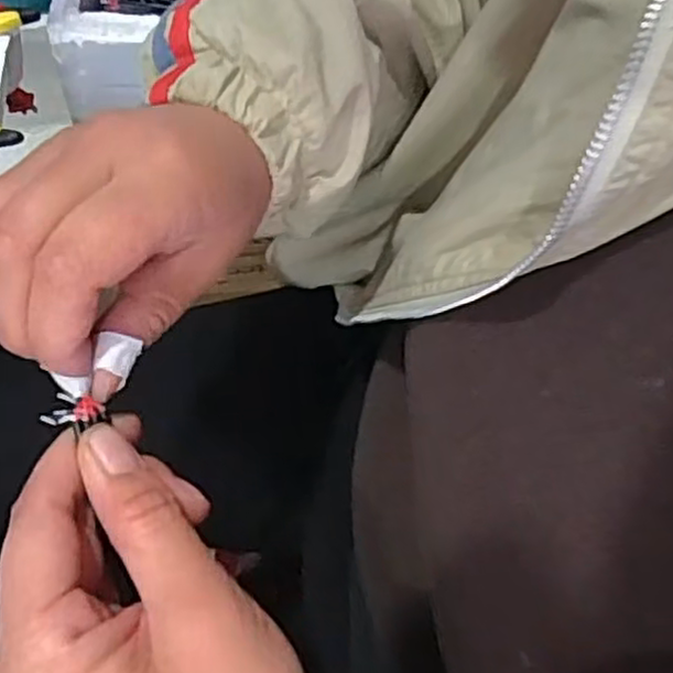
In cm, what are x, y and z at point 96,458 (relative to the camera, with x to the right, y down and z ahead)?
(-7.0, 3.3, 22.2)

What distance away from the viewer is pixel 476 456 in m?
0.272

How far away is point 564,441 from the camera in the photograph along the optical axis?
9.75 inches

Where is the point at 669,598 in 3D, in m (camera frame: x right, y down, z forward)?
(0.081, 0.063, 0.223)

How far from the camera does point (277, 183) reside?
276mm

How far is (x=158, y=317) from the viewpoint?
237mm

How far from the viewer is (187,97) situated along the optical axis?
0.871 ft

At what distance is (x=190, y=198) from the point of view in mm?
217

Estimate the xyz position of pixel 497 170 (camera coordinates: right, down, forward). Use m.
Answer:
(0.054, -0.061, 0.277)

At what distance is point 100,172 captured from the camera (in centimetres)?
21.3

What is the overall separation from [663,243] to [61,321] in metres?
0.168

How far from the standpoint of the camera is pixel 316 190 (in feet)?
0.995

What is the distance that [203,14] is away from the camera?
279mm

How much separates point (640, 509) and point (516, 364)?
0.054 metres
